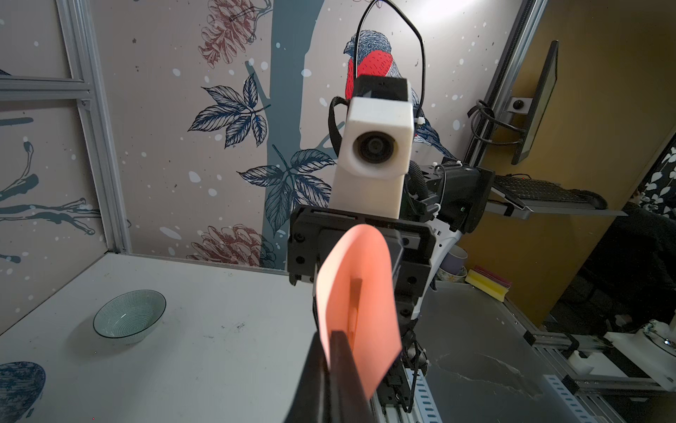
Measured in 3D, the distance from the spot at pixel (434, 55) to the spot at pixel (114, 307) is 91.7 centimetres.
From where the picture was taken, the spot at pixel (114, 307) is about 49.1 centimetres away.
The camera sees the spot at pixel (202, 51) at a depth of 56.7 centimetres.
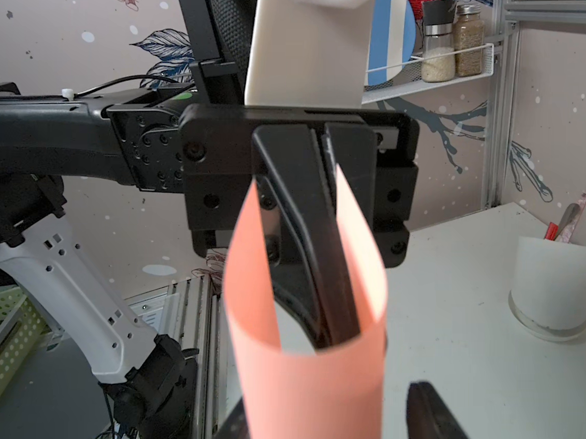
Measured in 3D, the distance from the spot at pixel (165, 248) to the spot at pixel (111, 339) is 36.5 centimetres.
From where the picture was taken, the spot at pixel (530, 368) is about 48.0 centimetres away.
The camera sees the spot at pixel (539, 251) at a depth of 44.8 centimetres.
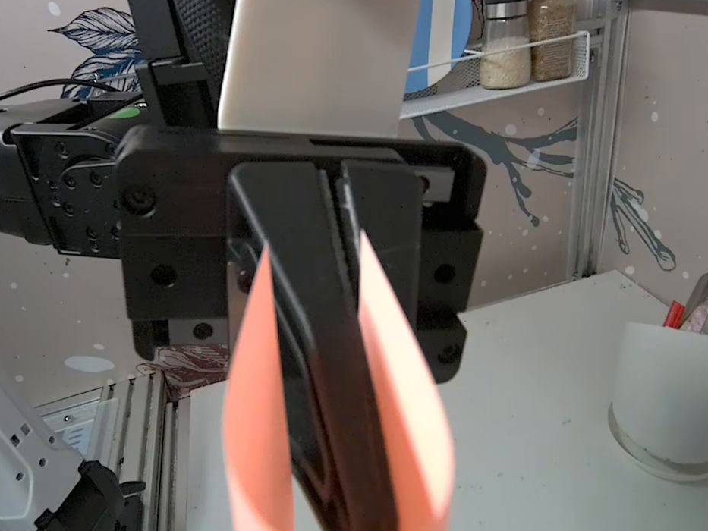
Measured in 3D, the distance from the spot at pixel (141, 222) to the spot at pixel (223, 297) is 2.9 centimetres.
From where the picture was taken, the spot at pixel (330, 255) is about 10.3 centimetres away.
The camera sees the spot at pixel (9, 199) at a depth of 24.2 centimetres.
